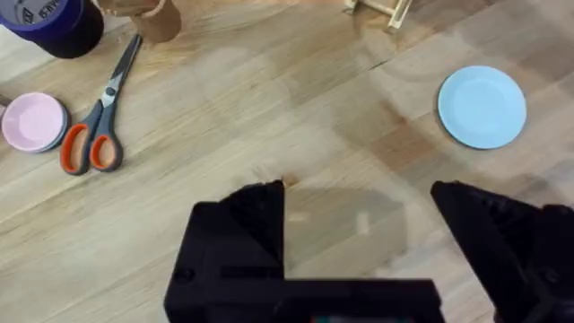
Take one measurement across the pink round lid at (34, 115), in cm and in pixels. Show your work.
Actual size ~ 8.2 cm
Edge pixels: (34, 92), (34, 152)
Size in the image = 152 - 92 = 60 px
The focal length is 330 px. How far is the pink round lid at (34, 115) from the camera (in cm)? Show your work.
Distance from the camera = focal length * actual size / size in the image = 330 * 8.2 / 60 = 45.1 cm
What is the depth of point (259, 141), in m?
0.436
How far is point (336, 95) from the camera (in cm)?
44.5
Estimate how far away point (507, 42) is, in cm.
45.4
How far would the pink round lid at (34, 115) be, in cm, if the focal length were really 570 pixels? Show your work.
Distance from the camera = focal length * actual size / size in the image = 570 * 8.2 / 60 = 77.9 cm
